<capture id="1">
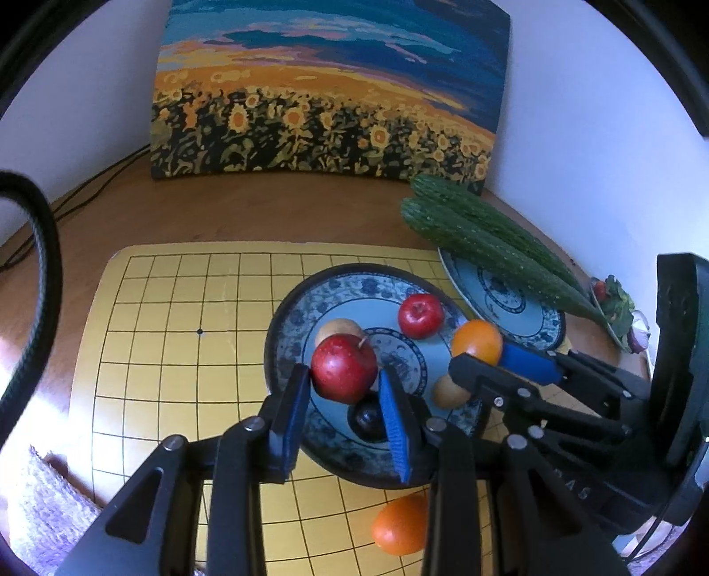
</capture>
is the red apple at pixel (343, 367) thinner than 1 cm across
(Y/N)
N.
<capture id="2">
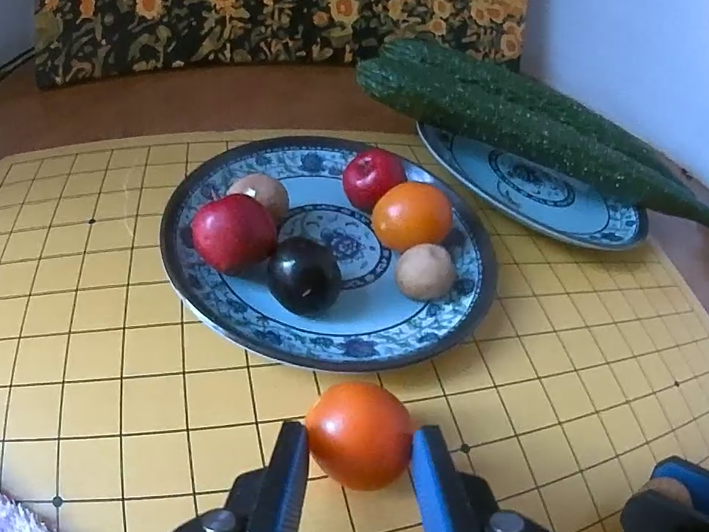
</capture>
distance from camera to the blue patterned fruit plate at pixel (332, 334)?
16.8 cm.
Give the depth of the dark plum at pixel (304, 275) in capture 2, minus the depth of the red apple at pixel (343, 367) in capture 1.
4.9 cm.
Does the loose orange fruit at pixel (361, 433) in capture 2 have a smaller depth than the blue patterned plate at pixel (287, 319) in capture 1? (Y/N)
Y.
